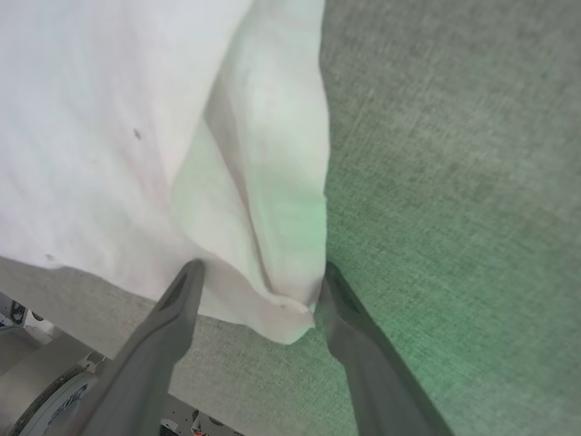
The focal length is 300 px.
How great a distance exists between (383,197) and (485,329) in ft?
0.158

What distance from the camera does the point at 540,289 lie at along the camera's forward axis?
0.260 feet

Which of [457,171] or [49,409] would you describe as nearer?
[457,171]

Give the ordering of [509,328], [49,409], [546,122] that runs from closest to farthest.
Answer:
[546,122] < [509,328] < [49,409]

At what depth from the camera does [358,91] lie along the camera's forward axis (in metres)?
0.069

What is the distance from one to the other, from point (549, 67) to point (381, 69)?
3.2cm

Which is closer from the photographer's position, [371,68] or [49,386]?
[371,68]

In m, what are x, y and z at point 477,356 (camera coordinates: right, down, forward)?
(0.055, 0.041, 0.093)

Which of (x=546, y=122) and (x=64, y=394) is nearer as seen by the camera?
(x=546, y=122)

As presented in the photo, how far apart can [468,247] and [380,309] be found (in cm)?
3.1

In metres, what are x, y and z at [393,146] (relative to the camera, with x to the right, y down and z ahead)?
(0.024, -0.017, 0.074)

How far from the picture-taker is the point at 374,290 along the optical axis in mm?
93

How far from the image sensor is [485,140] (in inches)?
2.67

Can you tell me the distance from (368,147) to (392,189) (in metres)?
0.013

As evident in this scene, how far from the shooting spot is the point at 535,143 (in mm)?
67

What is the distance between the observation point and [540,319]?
0.083 metres

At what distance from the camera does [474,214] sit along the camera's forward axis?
76mm

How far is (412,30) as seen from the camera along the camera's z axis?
0.205 feet

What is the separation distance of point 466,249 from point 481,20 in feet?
0.167

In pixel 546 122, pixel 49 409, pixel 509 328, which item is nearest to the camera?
pixel 546 122

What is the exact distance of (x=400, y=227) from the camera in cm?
8.3

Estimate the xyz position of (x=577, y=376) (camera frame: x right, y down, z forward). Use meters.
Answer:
(0.079, 0.044, 0.087)

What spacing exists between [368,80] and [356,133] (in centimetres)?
1.2
